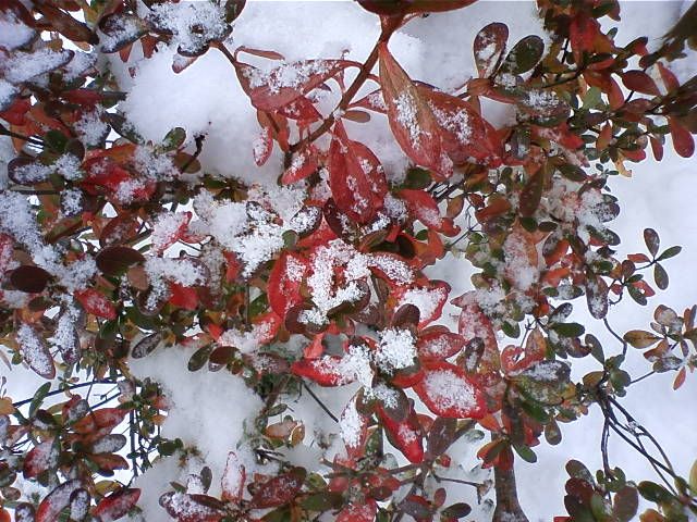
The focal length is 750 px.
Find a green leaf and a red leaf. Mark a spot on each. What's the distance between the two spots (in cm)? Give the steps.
Green leaf: pixel (524, 56), depth ≈ 23.1 cm
Red leaf: pixel (411, 117), depth ≈ 19.1 cm
Difference across the image ≈ 4.6 cm
Depth difference = 23.1 − 19.1 = 4.0 cm
Straight-line distance = √(difference across the image² + depth difference²) = √(4.6² + 4.0²) = 6.1 cm
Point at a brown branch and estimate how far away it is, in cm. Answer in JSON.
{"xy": [351, 88], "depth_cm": 21.6}
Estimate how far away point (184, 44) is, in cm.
20.8
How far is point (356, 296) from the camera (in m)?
0.218
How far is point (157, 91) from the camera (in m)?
0.279
